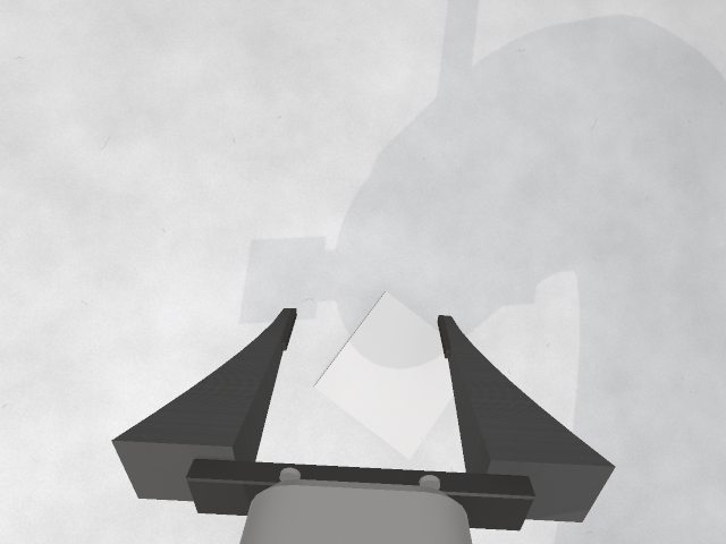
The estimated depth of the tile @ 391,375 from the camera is 17.2 cm.
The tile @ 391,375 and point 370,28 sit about 16.6 cm from each other.
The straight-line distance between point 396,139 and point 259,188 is 6.9 cm.
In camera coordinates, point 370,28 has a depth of 19.0 cm.
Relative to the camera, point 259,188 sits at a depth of 17.6 cm.
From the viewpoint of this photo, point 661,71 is 20.6 cm away.
